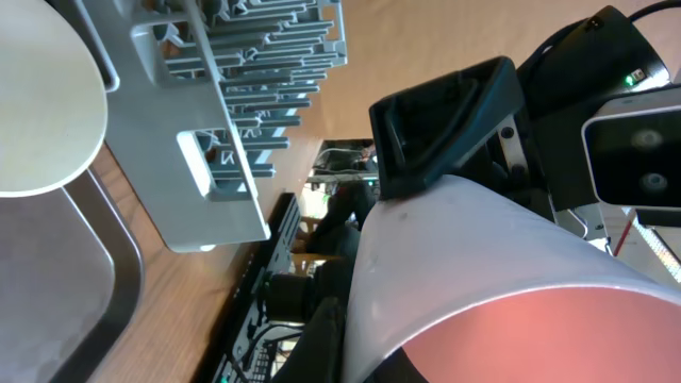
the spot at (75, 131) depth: 141 mm.
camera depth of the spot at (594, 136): 151 mm.
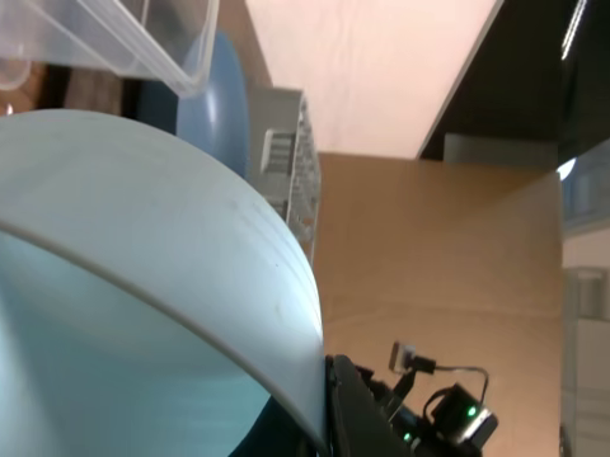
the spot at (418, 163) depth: 1198 mm.
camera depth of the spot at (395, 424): 532 mm.
